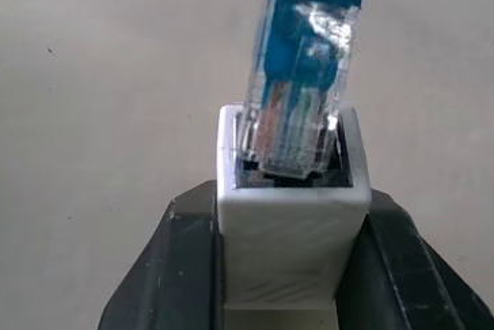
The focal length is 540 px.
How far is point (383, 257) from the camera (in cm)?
7.1
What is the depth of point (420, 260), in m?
0.07
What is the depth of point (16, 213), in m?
0.10
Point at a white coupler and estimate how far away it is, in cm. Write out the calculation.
Pixel: (291, 226)
Edges: (217, 207), (369, 207)
Size in the image = 369 − 217 = 152 px
Real size ≈ 2.1 cm
Distance from the camera = focal length × real size ÷ size in the image = 540 × 2.1 ÷ 152 = 7.5 cm
